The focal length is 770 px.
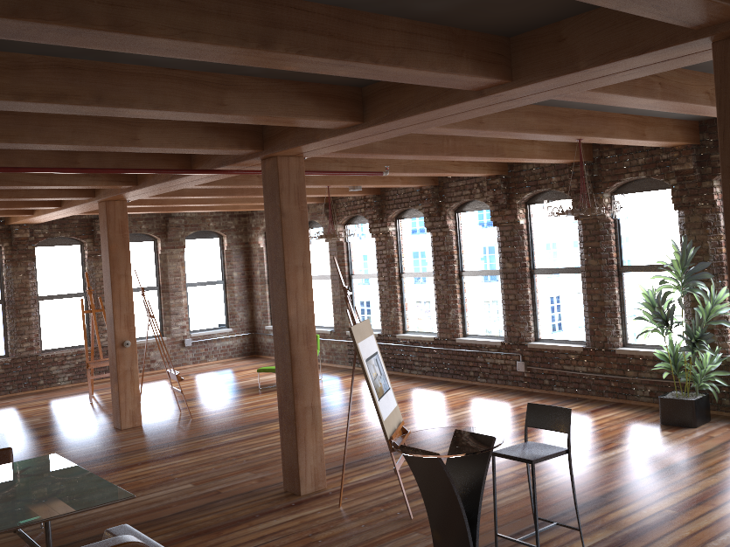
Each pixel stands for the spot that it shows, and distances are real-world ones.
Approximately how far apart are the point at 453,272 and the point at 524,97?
744cm

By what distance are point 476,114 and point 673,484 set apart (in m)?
3.64

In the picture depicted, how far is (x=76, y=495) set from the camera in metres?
5.69

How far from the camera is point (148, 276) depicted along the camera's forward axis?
16054mm

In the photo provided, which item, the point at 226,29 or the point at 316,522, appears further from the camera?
the point at 316,522

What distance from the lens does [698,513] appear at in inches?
231

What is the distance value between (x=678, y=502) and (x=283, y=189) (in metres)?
4.23

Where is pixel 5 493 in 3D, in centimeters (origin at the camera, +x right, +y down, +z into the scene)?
(-266, 163, 591)

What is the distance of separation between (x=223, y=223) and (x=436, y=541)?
12.6 meters

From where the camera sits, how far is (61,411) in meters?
12.4

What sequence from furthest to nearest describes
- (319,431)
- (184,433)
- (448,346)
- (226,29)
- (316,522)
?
(448,346) > (184,433) > (319,431) > (316,522) > (226,29)

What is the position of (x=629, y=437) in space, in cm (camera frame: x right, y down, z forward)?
(281, 174, 819)

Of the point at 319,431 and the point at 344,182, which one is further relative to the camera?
the point at 344,182

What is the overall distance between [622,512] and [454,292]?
21.1 ft

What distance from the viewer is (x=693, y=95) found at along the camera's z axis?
19.2 ft

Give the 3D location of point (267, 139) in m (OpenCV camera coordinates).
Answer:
(-0.86, -1.19, 6.85)

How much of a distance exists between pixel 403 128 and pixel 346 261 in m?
8.81

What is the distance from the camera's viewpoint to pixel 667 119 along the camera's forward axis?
8.29m

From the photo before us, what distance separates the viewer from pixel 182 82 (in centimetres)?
487

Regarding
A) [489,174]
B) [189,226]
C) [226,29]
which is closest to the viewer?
[226,29]

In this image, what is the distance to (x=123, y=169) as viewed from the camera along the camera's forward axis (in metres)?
6.97

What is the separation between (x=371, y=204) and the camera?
43.6 feet
